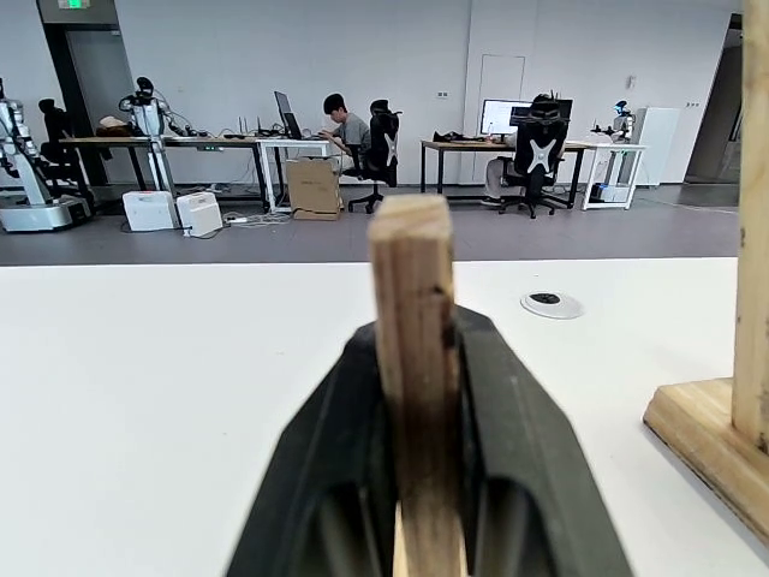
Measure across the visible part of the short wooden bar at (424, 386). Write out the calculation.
Actual size: about 1.4 cm
Edges: (382, 389), (460, 384)
Apparent size = sqrt((460 - 382)^2 + (389 - 384)^2) = 78 px
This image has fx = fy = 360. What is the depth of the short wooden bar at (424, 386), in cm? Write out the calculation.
Depth = focal length * actual size / apparent size = 360 * 1.4 / 78 = 6.5 cm
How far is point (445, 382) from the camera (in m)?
0.06
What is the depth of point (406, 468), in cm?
7.0
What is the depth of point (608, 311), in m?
0.33
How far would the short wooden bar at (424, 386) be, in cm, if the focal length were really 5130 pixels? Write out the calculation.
Depth = focal length * actual size / apparent size = 5130 * 1.4 / 78 = 92.1 cm
